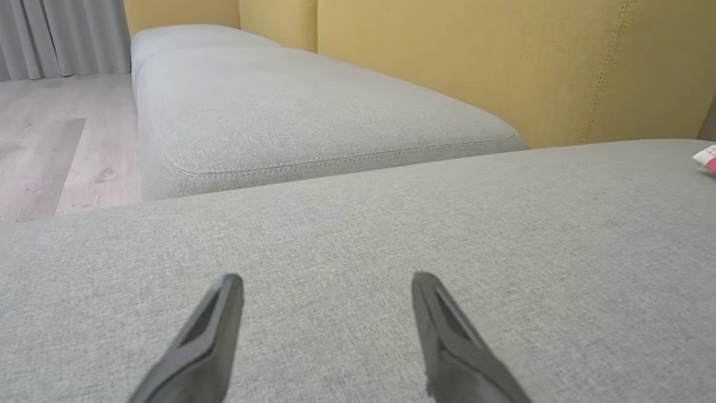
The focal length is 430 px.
Query: what is distance of the spot at pixel (699, 367) to the camera
Result: 167 mm.
Query: Depth comparison between the spot at pixel (95, 95) and the spot at pixel (420, 221): which is farther?
Result: The spot at pixel (95, 95).
Query: How far off is the spot at pixel (244, 0) from whoever took this picture?
Result: 2413 mm.
Query: Tell me how far it is between the spot at pixel (699, 367) and the spot at pixel (95, 95).
Result: 2913 mm.
Query: Is the spot at pixel (205, 266) further back in the scene than the spot at pixel (279, 10)? Reply YES or NO.
Result: NO.
